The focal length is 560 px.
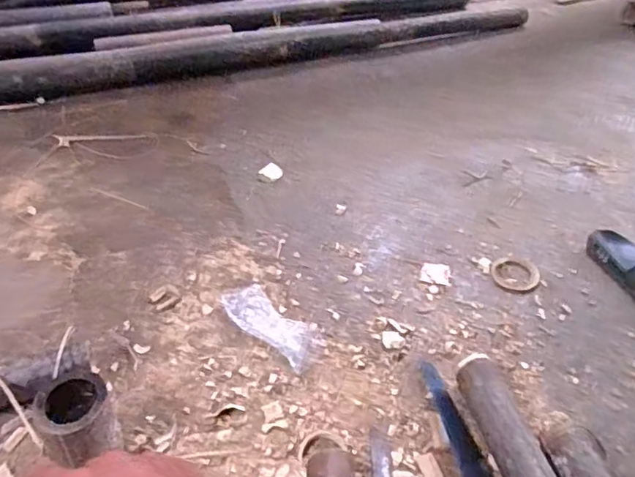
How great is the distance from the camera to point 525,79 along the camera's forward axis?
163.5cm

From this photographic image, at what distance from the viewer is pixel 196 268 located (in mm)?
1096

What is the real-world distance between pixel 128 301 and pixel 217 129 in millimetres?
588

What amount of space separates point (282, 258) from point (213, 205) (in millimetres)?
188

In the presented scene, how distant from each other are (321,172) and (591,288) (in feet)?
2.14

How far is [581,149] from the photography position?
1.38m

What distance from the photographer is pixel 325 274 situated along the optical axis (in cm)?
111.6

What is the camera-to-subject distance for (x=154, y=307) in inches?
40.87

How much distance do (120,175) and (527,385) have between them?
3.134ft

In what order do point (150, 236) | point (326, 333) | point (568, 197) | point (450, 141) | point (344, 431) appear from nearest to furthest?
point (344, 431), point (326, 333), point (150, 236), point (568, 197), point (450, 141)

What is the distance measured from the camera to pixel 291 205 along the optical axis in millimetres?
1250

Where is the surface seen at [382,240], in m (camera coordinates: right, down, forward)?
(0.138, 0.004, 1.175)

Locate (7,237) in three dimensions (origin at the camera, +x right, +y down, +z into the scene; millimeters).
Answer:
(-636, -2, 1147)

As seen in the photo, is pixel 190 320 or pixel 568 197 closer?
pixel 190 320

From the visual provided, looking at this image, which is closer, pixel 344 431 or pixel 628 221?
pixel 344 431

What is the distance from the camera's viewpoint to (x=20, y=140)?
4.660 feet

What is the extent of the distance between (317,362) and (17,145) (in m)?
1.00

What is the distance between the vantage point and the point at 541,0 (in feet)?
6.83

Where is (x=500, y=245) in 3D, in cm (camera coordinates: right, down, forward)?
(38.9, 1.5, 119.0)

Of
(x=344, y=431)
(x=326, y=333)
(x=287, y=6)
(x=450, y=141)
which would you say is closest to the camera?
(x=344, y=431)

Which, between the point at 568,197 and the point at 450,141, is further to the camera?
the point at 450,141

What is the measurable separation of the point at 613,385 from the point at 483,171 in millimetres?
591

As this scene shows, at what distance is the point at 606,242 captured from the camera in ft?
3.76
